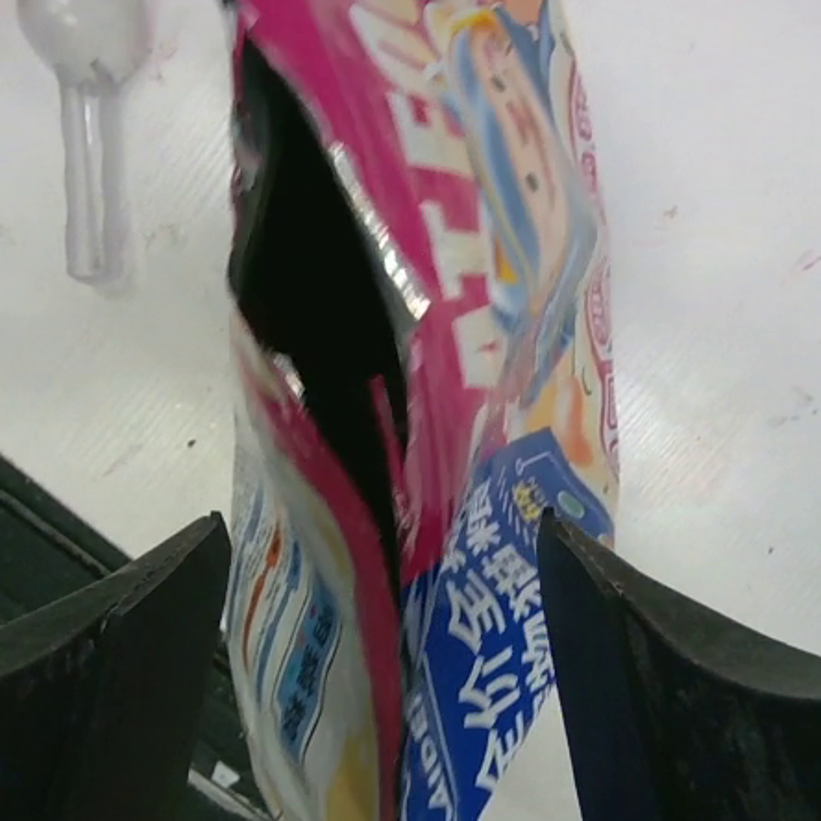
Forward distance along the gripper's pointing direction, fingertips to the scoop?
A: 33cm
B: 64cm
A: 33cm
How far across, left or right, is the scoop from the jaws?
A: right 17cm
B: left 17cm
B: left 17cm
